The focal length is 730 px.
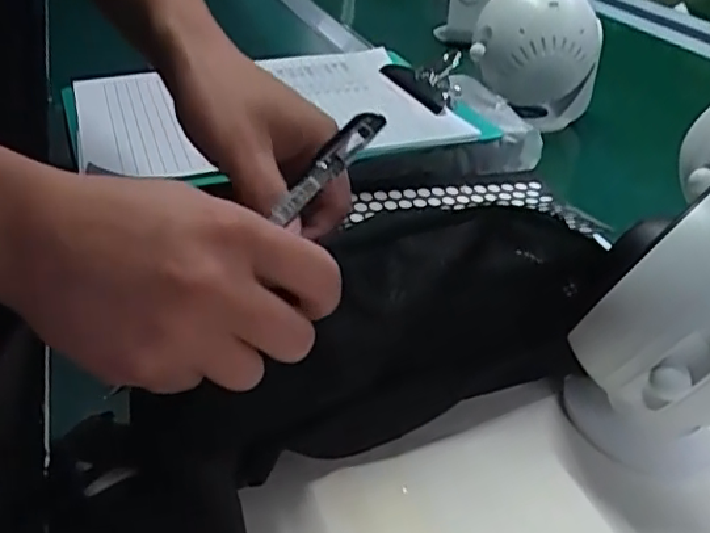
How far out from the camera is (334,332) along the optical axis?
1.027 feet

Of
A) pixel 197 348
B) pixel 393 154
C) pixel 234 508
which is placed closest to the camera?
pixel 197 348

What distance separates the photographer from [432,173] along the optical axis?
0.58 metres

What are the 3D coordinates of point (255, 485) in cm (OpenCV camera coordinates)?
(-4.5, 9.8, 32.5)

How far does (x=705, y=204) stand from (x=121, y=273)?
23.3 centimetres

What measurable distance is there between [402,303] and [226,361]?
3.80 inches

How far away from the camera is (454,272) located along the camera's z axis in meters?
0.35

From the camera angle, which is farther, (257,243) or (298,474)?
(298,474)

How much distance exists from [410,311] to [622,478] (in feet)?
0.42

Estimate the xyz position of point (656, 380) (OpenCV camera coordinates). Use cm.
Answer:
(12.6, 4.7, 30.6)

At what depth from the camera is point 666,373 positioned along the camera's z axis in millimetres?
304

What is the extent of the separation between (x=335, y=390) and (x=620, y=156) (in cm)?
54.2

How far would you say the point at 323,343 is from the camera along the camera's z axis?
309 millimetres

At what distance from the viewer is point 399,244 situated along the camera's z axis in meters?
0.35

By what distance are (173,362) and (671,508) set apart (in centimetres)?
23.3

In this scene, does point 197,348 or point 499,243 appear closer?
point 197,348

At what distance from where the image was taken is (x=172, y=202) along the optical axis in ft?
0.86

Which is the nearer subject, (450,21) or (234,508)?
(234,508)

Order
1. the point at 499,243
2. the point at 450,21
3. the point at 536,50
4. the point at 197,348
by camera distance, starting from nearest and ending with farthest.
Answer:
1. the point at 197,348
2. the point at 499,243
3. the point at 536,50
4. the point at 450,21

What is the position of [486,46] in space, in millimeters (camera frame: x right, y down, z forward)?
(122, -204, 685)

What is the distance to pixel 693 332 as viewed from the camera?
297 millimetres

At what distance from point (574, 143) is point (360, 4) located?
1.49m

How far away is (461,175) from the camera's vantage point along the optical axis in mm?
580
